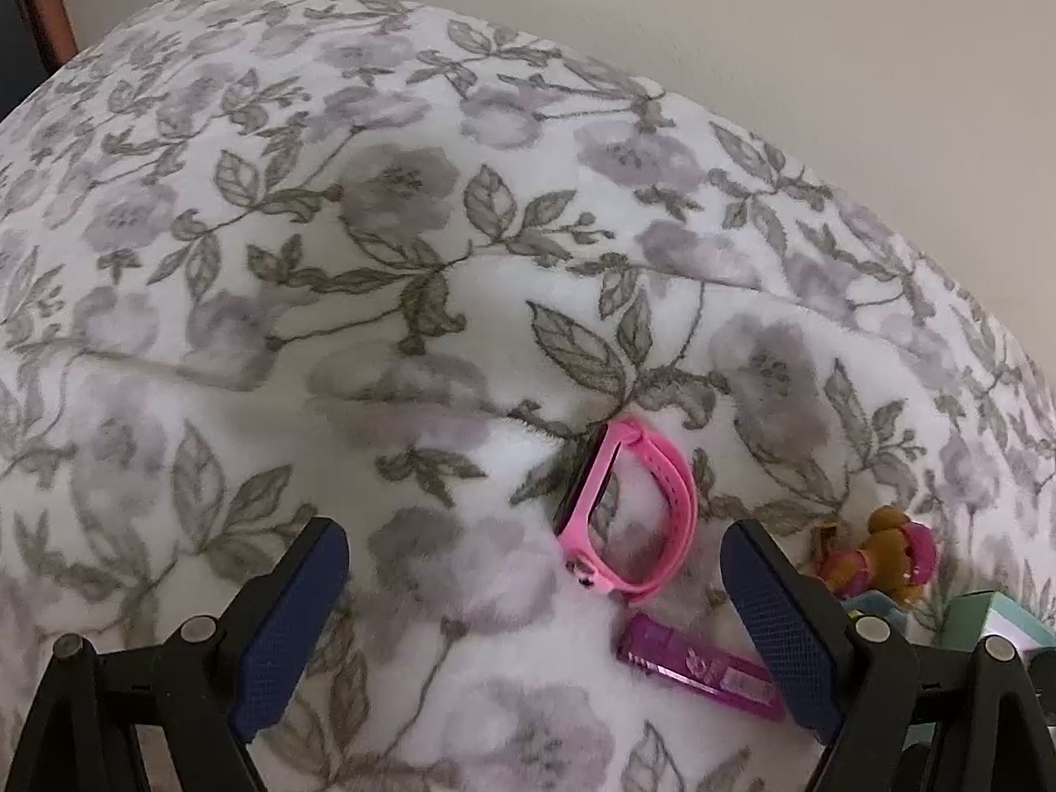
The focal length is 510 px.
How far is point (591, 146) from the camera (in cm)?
27.2
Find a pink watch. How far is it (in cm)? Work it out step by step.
Location: (664, 461)
Edges: (599, 591), (659, 434)
Apparent span = √((659 − 599)² + (591 − 434)²) = 168 px
Real span ≈ 6.2 cm
Depth = focal length × real span / apparent span = 510 × 6.2 / 168 = 18.8 cm
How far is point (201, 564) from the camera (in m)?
0.160
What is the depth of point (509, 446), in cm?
19.4
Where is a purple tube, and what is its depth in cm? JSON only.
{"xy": [650, 644], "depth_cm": 16.3}
